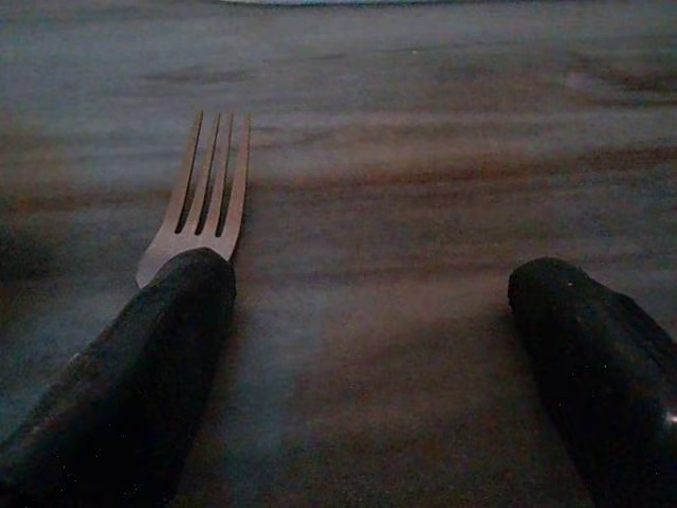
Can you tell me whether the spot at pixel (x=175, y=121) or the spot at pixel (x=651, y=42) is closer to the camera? the spot at pixel (x=175, y=121)
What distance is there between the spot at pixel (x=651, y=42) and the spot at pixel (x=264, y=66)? approximately 18.1 centimetres
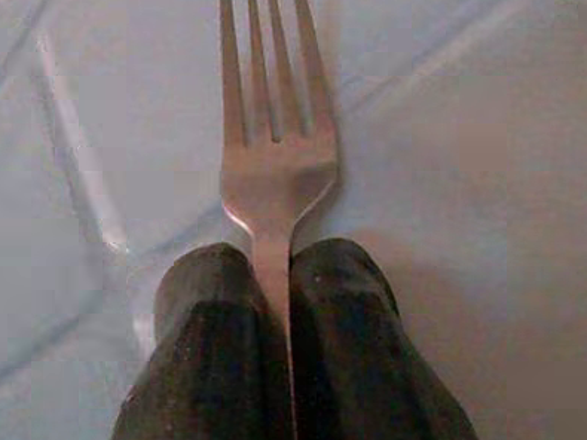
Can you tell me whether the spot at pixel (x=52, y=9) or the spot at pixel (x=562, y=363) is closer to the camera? the spot at pixel (x=562, y=363)
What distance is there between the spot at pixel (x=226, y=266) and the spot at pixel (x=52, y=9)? approximately 13.4 centimetres
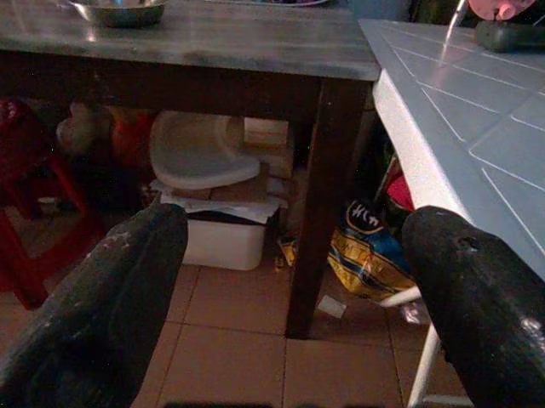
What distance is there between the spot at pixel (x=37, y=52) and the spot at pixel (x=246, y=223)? approximately 53.7 centimetres
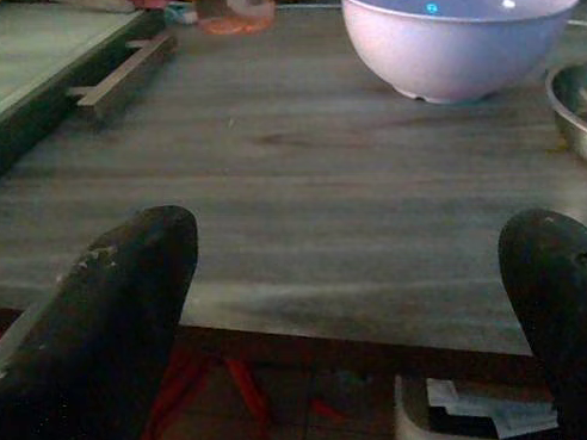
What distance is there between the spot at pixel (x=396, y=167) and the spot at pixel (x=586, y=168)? approximately 9.1 centimetres
